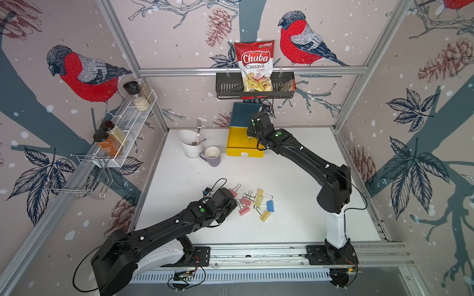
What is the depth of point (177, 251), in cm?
60.9
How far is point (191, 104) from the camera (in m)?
1.138
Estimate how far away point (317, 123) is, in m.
1.244
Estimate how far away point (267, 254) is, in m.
0.761
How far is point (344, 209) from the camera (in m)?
0.561
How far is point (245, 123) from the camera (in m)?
0.937
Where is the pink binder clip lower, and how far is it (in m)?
(242, 211), 0.861 m
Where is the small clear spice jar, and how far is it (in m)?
(146, 92), 0.874 m
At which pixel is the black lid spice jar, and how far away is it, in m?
(141, 103), 0.842 m
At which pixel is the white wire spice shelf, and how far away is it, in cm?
(132, 113), 86.5 cm
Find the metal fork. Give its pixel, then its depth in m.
(199, 122), 1.040 m
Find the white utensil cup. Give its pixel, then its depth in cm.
(188, 138), 105.3 cm
